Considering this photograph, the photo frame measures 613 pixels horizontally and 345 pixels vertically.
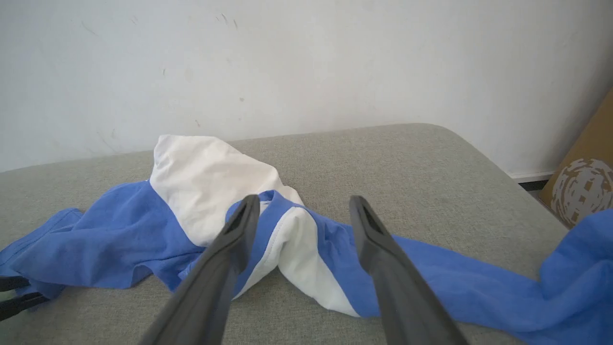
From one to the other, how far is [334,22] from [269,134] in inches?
11.05

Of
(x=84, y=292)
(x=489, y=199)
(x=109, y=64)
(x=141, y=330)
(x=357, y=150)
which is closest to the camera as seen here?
(x=141, y=330)

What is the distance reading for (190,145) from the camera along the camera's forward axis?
24.8cm

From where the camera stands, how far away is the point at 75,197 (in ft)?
1.16

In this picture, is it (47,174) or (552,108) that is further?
(552,108)

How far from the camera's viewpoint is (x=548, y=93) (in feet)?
1.82

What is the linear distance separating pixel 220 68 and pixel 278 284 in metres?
0.48

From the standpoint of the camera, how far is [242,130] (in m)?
0.60

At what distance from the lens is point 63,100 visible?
536mm

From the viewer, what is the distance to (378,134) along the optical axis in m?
0.45

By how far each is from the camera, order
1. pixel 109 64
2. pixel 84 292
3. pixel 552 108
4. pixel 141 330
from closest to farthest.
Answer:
1. pixel 141 330
2. pixel 84 292
3. pixel 109 64
4. pixel 552 108

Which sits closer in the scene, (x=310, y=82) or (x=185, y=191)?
(x=185, y=191)

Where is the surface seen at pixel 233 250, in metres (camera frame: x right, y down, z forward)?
(-0.025, 0.021, 0.080)

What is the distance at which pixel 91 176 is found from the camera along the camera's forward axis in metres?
0.41

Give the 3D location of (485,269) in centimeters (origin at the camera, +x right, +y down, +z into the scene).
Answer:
(16.4, 7.4, 21.2)

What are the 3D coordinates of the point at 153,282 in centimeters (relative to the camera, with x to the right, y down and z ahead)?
(-15.5, 9.4, 23.4)

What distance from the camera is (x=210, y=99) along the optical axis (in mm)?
548

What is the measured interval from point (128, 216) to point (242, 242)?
0.721 feet

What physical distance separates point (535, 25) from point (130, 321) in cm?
82.9

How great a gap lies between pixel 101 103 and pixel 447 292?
0.76 metres

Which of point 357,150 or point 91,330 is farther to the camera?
point 357,150

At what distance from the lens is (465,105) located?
0.57 meters

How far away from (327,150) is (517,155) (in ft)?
2.08
